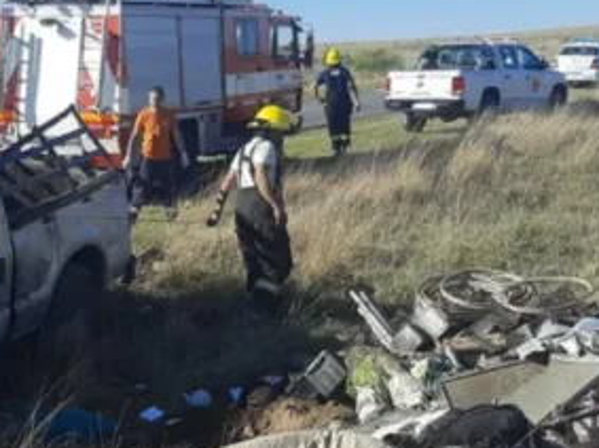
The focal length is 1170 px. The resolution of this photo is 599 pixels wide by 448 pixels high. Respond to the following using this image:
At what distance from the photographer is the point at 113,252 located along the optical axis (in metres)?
8.39

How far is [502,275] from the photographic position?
29.7 feet

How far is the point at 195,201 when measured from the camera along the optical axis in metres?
14.3

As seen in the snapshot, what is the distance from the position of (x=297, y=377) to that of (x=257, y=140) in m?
2.28

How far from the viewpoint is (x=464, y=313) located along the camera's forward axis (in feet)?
26.8

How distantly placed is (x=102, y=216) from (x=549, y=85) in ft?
66.6

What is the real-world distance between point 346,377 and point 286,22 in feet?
44.8

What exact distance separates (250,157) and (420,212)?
3.93 metres

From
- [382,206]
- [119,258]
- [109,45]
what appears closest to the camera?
[119,258]

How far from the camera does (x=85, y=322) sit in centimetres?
803

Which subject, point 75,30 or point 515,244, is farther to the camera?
point 75,30

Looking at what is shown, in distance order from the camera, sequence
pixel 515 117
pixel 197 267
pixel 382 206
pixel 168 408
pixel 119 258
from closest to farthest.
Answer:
pixel 168 408
pixel 119 258
pixel 197 267
pixel 382 206
pixel 515 117

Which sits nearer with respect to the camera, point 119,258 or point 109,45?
point 119,258

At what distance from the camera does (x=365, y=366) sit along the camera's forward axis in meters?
7.24

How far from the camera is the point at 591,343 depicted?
7329 millimetres

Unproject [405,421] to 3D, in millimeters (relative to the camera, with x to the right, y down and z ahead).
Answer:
(547, 1042, 6281)

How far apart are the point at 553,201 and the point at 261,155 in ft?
19.5

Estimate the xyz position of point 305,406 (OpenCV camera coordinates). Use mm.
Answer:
(34, 1081, 6971)

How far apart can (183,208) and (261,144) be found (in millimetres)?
4820

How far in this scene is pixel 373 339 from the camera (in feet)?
27.8

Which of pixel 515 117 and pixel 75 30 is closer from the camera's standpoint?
pixel 75 30

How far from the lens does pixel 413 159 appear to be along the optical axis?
15.4m

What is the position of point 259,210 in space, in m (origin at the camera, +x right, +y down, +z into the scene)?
(-0.31, -0.10, 9.02)
